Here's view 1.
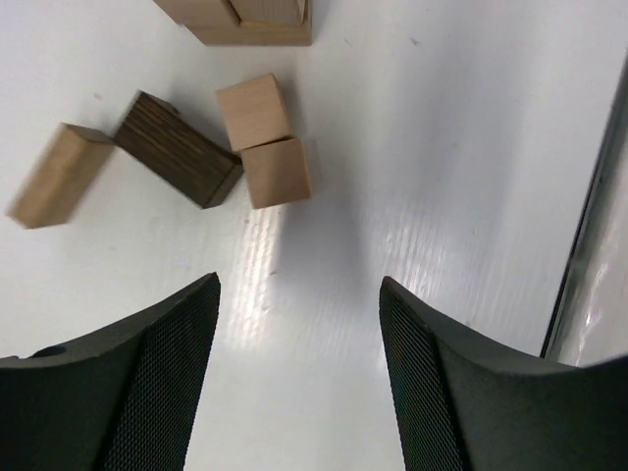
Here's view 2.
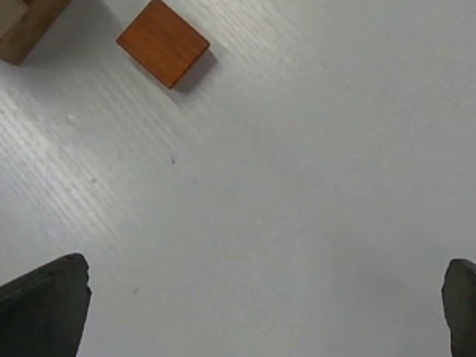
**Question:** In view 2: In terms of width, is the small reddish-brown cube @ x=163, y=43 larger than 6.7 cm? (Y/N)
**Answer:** N

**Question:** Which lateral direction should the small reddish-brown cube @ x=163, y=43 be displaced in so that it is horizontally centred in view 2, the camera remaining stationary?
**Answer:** right

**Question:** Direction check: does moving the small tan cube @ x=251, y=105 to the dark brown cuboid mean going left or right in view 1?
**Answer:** left

